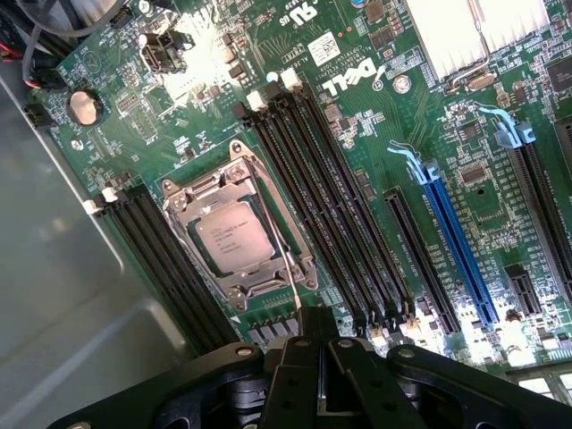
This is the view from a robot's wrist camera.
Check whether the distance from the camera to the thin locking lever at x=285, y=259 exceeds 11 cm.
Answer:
Yep
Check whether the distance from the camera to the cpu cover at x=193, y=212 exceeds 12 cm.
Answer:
Yep
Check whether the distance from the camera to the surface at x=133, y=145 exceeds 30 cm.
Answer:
Nope
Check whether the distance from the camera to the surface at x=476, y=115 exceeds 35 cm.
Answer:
Nope
